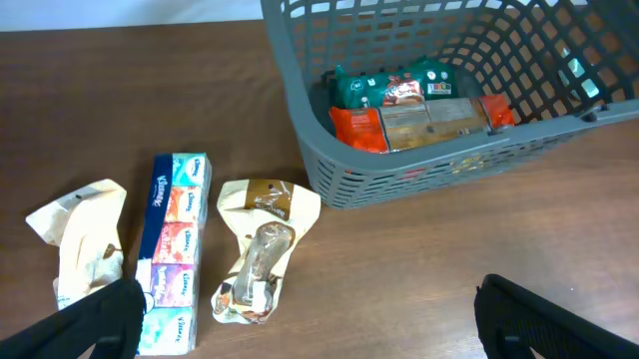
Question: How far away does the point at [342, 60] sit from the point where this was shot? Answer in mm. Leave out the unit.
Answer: 529

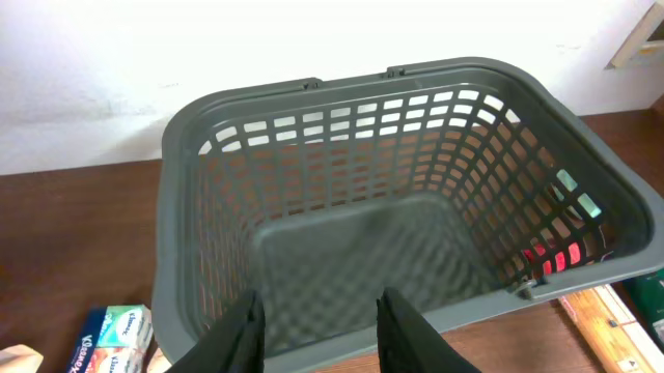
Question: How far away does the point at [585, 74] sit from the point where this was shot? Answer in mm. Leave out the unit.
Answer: 706

